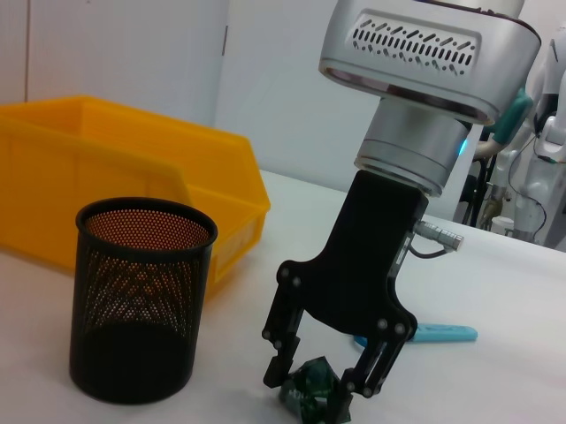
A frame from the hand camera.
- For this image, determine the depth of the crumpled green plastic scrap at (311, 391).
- 33.0 cm
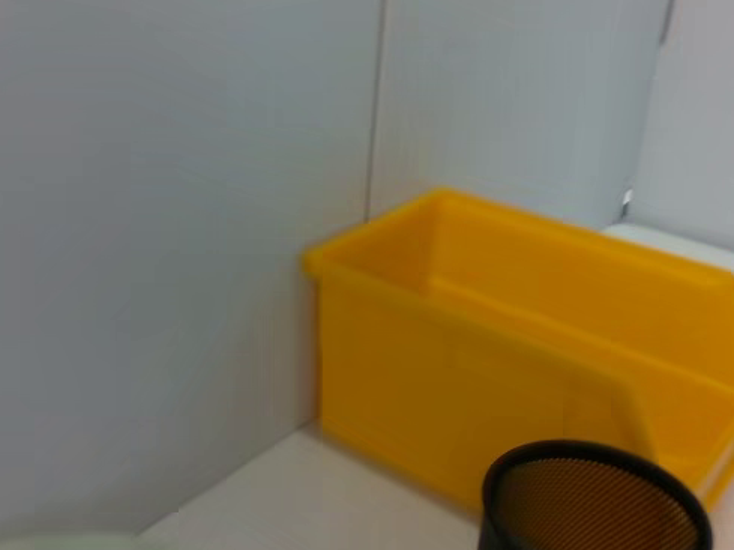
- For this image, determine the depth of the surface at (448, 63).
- 55.6 cm
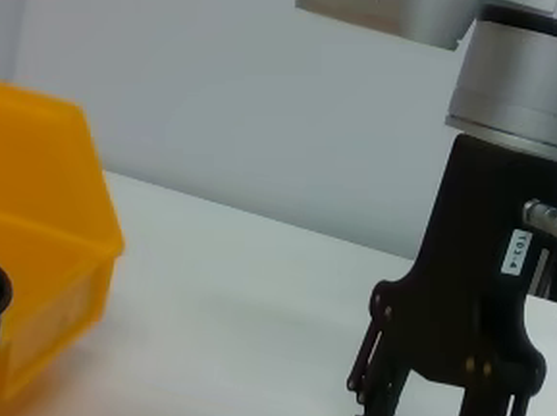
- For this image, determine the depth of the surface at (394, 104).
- 85.1 cm
